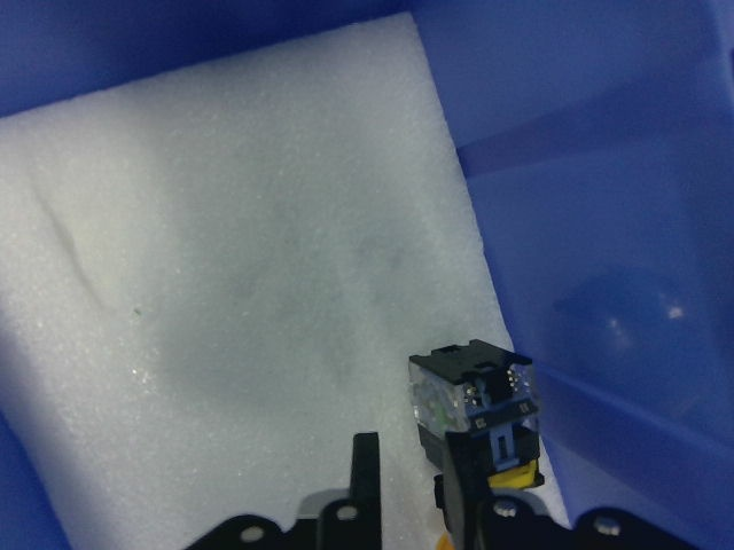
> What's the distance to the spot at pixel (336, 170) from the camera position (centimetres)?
Looks like 18.6 centimetres.
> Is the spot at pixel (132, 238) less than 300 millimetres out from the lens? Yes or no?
yes
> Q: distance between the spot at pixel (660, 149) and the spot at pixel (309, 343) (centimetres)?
12.3 centimetres
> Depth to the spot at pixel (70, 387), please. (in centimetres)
It's 17.0 centimetres away.
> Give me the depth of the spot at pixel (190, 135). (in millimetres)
I'd say 174 millimetres.
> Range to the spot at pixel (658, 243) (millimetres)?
About 120 millimetres.
